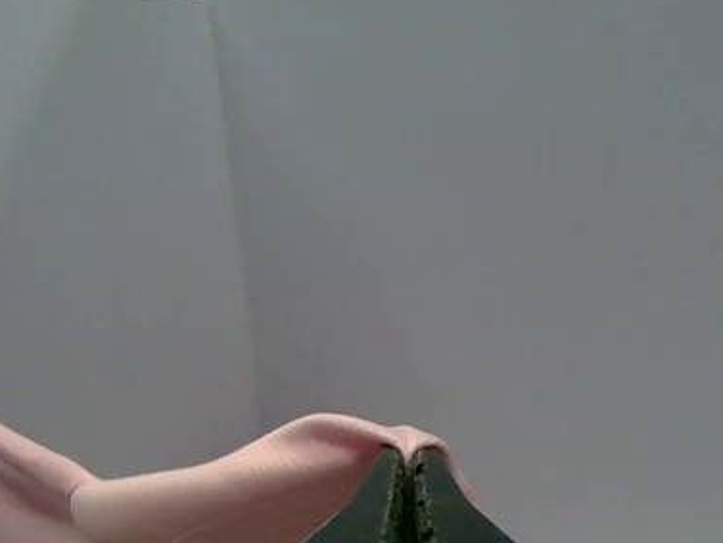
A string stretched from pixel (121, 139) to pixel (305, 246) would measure 11.3 inches.
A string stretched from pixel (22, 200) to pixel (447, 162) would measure 20.6 inches.
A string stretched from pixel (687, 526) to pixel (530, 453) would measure 8.4 inches.
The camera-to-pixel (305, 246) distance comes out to 44.3 inches.
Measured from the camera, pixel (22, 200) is 37.9 inches away.
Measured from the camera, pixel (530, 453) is 38.1 inches away.
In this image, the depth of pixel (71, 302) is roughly 40.1 inches.
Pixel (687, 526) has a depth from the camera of 33.8 inches.
